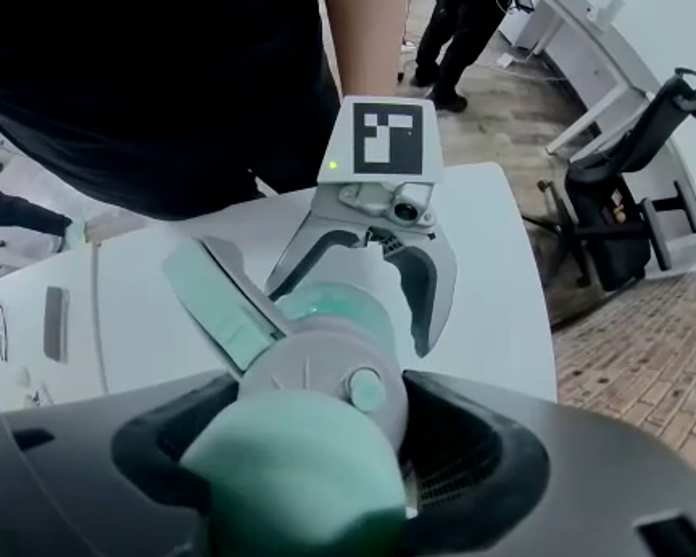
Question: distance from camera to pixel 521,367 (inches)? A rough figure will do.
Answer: around 14in

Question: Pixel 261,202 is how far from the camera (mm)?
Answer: around 355mm

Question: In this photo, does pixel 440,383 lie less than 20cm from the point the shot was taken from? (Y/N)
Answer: Y

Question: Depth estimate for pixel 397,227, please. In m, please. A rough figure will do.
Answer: around 0.19m

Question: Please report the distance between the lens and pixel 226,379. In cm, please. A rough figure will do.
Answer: around 10cm

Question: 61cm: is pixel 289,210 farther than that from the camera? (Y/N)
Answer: N

